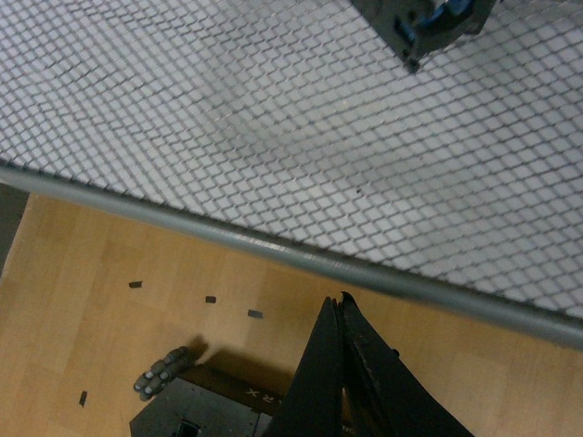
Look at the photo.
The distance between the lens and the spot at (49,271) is 109.0 cm.
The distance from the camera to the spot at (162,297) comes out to 101.8 cm.
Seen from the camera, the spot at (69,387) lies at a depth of 104.9 cm.
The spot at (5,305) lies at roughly 111.0 cm from the camera.
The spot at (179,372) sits 93.4 cm from the camera.
